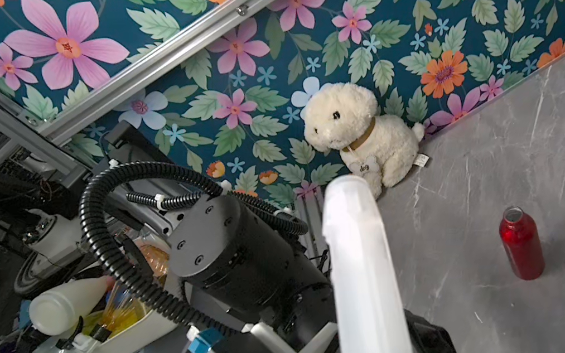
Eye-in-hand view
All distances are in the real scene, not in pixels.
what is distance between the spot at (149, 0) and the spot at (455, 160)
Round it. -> 22 inches
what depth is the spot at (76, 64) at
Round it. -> 26 inches
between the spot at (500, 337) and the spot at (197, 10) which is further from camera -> the spot at (197, 10)
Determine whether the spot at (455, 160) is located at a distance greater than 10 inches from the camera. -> yes
